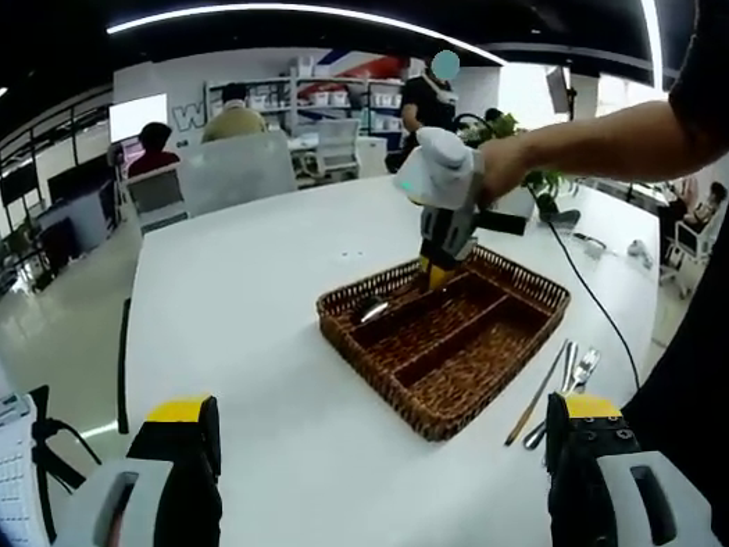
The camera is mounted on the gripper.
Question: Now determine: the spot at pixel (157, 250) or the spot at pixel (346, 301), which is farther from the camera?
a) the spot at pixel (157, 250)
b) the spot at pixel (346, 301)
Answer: a

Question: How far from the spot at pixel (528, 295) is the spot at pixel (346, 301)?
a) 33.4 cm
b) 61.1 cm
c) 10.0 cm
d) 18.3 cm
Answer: a

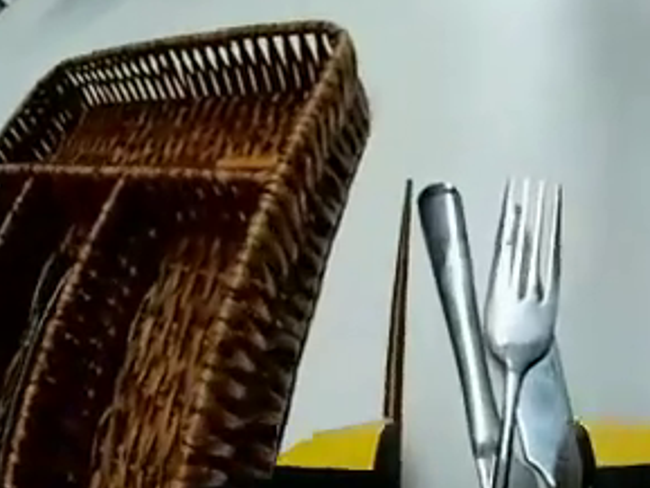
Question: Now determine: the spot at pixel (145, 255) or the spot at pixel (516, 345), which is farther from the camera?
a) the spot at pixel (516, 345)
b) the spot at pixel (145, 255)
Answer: b

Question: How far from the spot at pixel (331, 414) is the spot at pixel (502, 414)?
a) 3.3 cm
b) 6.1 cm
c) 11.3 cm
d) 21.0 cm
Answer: b

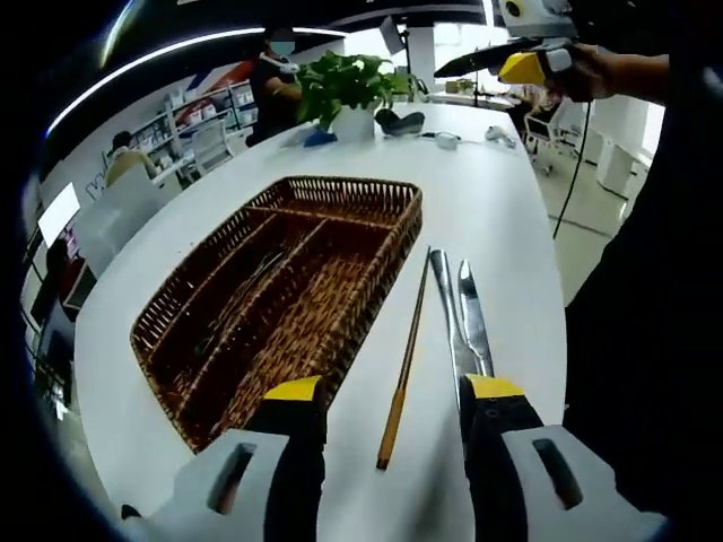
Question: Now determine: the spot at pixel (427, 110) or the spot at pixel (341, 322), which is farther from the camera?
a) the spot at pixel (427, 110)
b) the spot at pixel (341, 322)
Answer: a

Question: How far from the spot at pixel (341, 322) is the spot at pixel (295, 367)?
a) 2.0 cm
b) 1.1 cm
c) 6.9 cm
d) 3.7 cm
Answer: c

